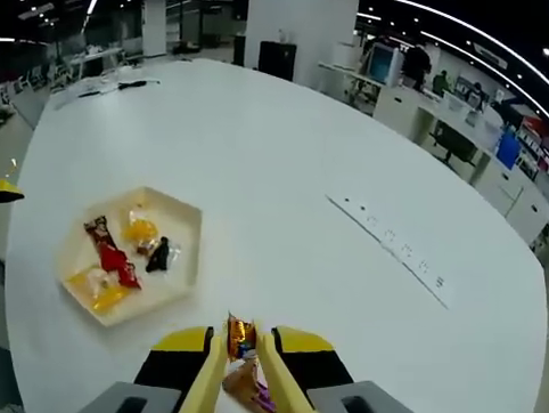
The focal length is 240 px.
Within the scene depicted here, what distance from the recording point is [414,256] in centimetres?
36.9

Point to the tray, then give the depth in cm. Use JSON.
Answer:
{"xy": [173, 203], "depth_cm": 32.9}

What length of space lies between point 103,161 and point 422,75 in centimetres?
435.1

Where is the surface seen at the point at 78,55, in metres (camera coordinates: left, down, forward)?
(4.280, -3.639, 3.285)

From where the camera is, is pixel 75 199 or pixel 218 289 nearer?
pixel 218 289

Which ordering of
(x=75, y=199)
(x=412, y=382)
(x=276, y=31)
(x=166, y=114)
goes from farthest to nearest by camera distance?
(x=276, y=31) > (x=166, y=114) > (x=75, y=199) > (x=412, y=382)

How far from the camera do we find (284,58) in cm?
233.9

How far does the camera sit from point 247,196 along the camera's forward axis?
0.408 m

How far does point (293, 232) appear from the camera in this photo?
0.366m

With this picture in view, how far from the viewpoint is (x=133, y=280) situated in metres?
0.238

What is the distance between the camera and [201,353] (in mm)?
73

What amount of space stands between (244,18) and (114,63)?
10.299 ft

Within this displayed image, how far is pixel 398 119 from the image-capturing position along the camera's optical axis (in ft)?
6.239

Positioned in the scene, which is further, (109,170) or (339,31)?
(339,31)

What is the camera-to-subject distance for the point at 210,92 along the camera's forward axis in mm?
841

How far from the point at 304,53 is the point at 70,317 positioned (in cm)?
295.2

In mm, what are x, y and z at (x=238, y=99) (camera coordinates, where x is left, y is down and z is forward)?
(120, -385, 802)

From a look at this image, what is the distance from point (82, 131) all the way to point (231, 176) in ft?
1.743

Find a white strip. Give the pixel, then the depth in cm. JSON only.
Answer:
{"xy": [392, 252], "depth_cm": 36.7}

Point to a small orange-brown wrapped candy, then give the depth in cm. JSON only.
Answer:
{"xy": [239, 330], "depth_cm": 11.3}
